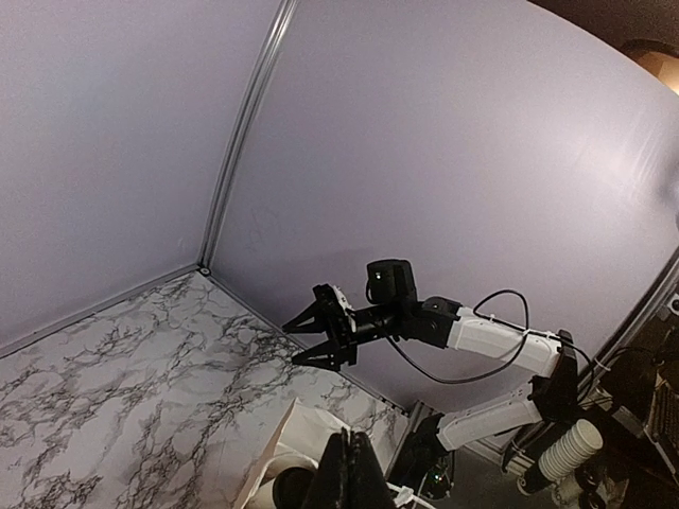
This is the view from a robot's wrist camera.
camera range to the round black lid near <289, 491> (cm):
40.6
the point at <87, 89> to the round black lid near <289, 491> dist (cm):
68.9
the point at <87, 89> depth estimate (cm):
43.9
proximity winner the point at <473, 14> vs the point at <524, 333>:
point at <524, 333>
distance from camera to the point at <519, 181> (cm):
64.2
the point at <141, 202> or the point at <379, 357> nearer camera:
point at <141, 202>
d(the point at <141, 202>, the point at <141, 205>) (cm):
0.8
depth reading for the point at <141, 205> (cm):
69.8
